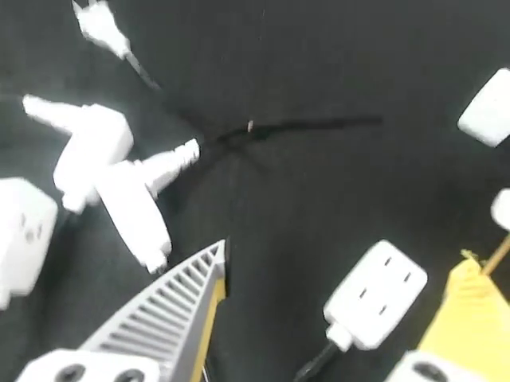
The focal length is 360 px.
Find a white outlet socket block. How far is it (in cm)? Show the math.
Location: (374, 297)
Edge pixels: (331, 350), (407, 256)
Apparent size = √((407 − 331)² + (350 − 256)²) = 121 px
Real size ≈ 6.1 cm
Depth = focal length × real size / apparent size = 360 × 6.1 / 121 = 18.1 cm
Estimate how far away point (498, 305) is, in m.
0.091
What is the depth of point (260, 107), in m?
0.235
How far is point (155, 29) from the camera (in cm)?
25.3
